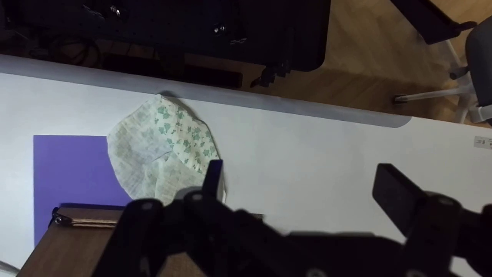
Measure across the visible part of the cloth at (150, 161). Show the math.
Physical span ≈ 20.0 cm
Edge pixels: (120, 184), (202, 122)
Span in pixels = √((202 − 120)² + (184 − 122)²) = 103 px
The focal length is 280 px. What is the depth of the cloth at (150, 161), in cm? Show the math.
Depth = focal length × physical span / span in pixels = 280 × 20.0 / 103 = 54.4 cm
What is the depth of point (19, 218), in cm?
52.9
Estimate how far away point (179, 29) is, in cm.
54.5
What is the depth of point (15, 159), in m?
0.522
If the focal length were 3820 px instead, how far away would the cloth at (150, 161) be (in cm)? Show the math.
Depth = focal length × physical span / span in pixels = 3820 × 20.0 / 103 = 741.7 cm
